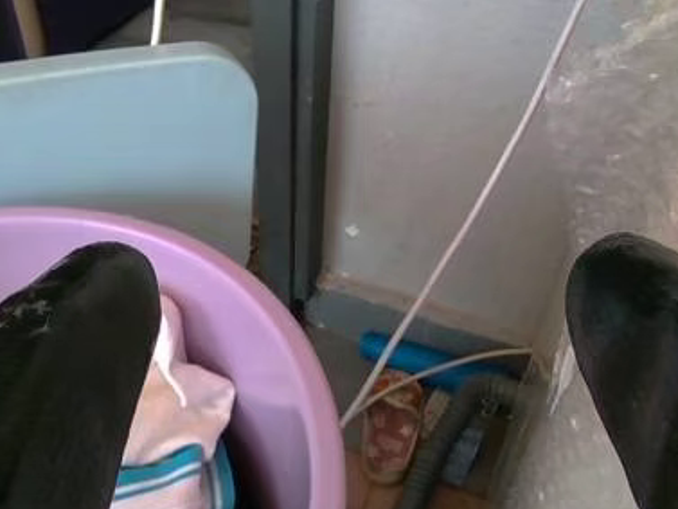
Camera distance of the point at (49, 348)? Answer: 6.9cm
In this picture, how far from the camera is the point at (288, 281)? Answer: 104.2cm
I want to know how far the point at (612, 398) is from the camera. Answer: 9.4cm
depth of the point at (344, 241) Answer: 103.2cm
Quick check: how far is the point at (288, 281) from the point at (313, 486)? Answer: 75.8cm
the depth at the point at (464, 24)? Answer: 79.6cm
Give the depth of the point at (139, 157) relative to the camera. Answer: 46.4cm
What depth does the camera see the point at (313, 486) at? Answer: 28.8cm
